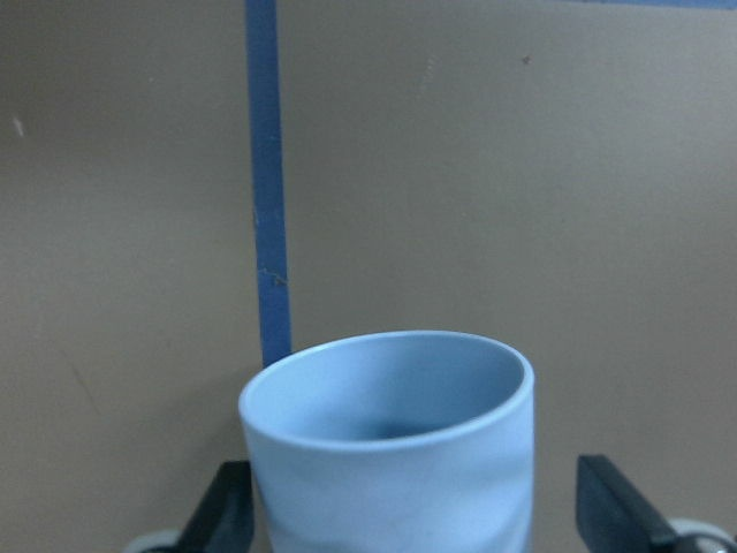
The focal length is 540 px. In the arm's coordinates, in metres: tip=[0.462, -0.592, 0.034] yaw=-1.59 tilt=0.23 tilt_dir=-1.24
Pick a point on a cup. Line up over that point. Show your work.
Cup: at (392, 461)
Spot straight below the gripper: (410, 471)
Offset right in the picture ~ -0.015 m
Offset up in the picture ~ 0.019 m
Picture right, in the arm's axes = (cos(yaw), sin(yaw)) = (cos(-1.59), sin(-1.59)) = (-0.019, -1.000)
Picture up, in the arm's axes = (-sin(yaw), cos(yaw)) = (1.000, -0.019)
Move = offset right * picture right + offset up * picture up = -0.015 * (-0.019, -1.000) + 0.019 * (1.000, -0.019) = (0.019, 0.015) m
Target = tip + move = (0.462, -0.592) + (0.019, 0.015) = (0.481, -0.577) m
Distance to move = sqrt(0.019**2 + 0.015**2) = 0.024 m
Lined up already (within 0.02 m)? 0.024 >= 0.02, so no
